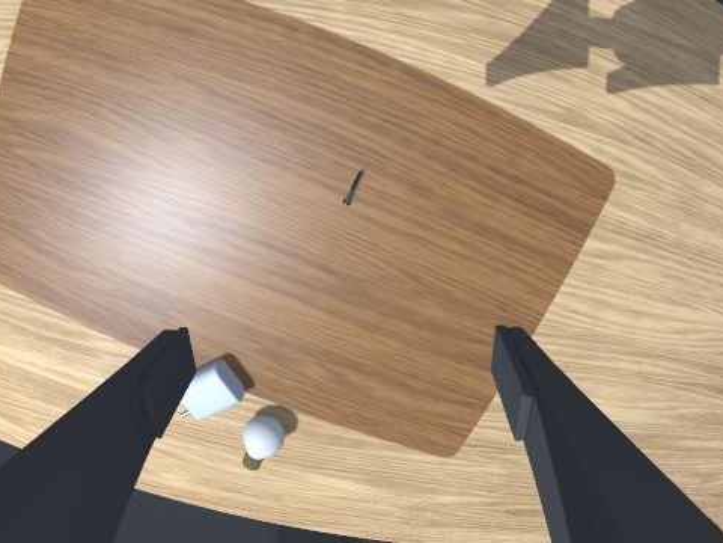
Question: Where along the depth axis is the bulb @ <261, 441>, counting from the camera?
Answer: 39.1 centimeters.

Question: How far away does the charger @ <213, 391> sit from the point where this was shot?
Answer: 38.5 centimeters.

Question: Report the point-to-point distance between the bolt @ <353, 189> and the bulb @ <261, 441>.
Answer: 21.6 centimeters.

